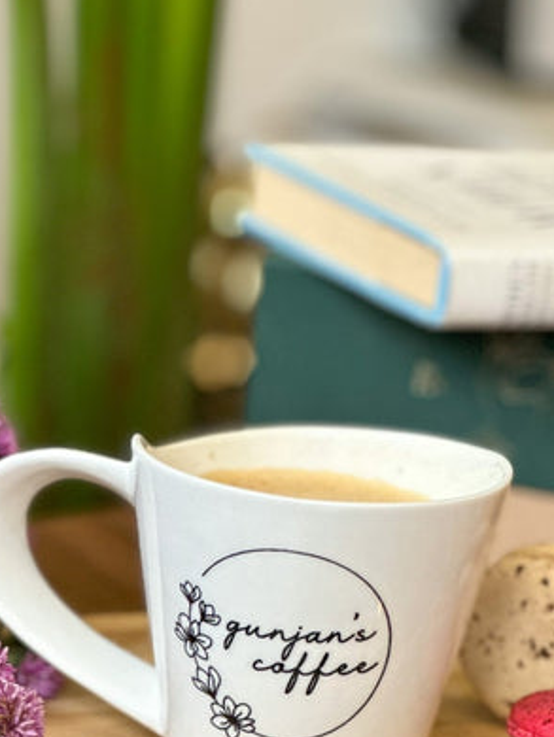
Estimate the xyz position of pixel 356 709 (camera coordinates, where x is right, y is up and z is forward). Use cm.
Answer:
(2, -10, 49)

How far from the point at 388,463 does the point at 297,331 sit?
0.23 m

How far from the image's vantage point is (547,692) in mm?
530

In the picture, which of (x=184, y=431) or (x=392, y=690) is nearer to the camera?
(x=392, y=690)

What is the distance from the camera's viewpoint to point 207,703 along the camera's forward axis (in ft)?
1.62

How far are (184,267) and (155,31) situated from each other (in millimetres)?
152

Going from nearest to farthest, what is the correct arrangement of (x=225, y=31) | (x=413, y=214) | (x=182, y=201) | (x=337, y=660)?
(x=337, y=660), (x=413, y=214), (x=182, y=201), (x=225, y=31)

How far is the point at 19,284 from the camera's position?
1.05 meters

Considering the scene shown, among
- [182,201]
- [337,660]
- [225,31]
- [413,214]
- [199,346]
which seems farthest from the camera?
[225,31]

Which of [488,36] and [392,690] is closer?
[392,690]

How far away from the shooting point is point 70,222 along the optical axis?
1026 mm

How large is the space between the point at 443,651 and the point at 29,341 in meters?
0.60

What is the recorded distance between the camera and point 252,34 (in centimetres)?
211

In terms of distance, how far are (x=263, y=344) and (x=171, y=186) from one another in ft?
0.91

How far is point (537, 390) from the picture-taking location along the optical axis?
0.75 metres

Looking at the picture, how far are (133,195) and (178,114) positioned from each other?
0.06 m

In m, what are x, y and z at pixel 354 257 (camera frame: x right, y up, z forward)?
(0.04, 0.05, 0.74)

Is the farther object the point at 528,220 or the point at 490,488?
the point at 528,220

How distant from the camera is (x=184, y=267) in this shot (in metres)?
1.06

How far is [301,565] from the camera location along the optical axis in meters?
0.47

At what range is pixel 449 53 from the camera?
7.31 feet

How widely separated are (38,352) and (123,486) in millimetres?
560

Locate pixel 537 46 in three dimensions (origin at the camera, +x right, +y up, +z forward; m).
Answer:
(0.36, 0.44, 2.22)
